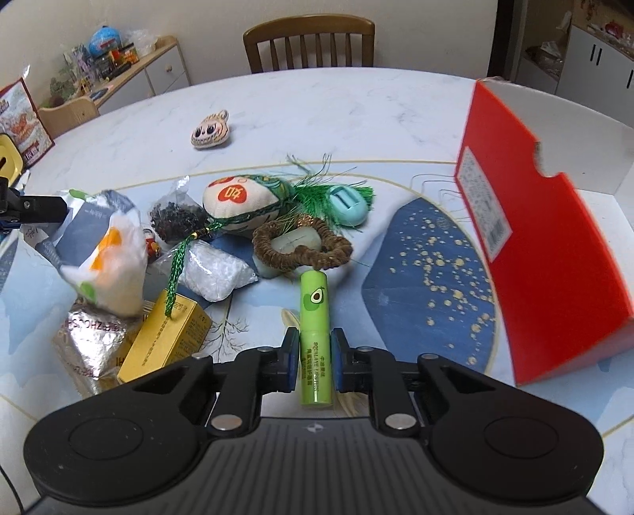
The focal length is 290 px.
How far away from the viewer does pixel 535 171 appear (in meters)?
0.134

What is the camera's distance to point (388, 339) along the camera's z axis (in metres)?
0.186

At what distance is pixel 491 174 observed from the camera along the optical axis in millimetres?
189

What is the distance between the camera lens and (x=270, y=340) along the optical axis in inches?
7.60

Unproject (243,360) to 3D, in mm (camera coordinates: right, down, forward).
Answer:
(-22, 30, 86)

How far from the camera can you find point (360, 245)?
23.1cm

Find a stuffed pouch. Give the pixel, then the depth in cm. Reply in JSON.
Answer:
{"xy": [242, 202], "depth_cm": 21.1}

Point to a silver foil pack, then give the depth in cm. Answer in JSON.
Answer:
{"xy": [89, 341], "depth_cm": 15.5}

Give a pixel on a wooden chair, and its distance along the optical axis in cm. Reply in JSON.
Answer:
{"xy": [309, 25], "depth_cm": 77.6}

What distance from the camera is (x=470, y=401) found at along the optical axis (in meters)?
0.059

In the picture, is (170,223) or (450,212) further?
(450,212)

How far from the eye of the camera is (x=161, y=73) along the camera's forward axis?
0.789 m

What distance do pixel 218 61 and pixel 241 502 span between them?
1.321m

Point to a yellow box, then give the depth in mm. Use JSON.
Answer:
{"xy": [167, 341], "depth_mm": 163}

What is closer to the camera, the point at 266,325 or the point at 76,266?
the point at 76,266

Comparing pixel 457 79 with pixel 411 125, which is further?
pixel 457 79

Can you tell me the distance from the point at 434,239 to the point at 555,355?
136 mm

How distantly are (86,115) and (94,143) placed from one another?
0.226 metres

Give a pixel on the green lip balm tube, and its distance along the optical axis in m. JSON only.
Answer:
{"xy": [314, 337], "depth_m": 0.134}

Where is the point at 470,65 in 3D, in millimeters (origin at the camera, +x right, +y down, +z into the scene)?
(670, -852, 929)

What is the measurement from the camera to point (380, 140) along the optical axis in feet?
1.018

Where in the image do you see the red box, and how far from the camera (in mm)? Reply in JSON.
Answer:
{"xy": [551, 254], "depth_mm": 127}

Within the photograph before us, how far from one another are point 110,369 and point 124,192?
243 mm
